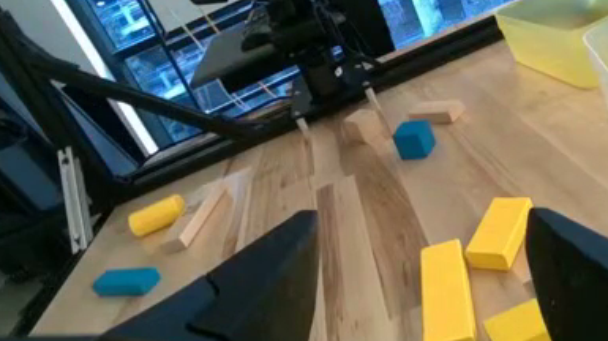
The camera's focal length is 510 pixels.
### The yellow bar at (x=450, y=319): lateral and vertical shift needed to align the TCP? (in cm)
right by 3.0, down by 14.7

### Robot self-check: advance 6cm in gripper direction; still short of the yellow bar at (x=450, y=319)?
yes

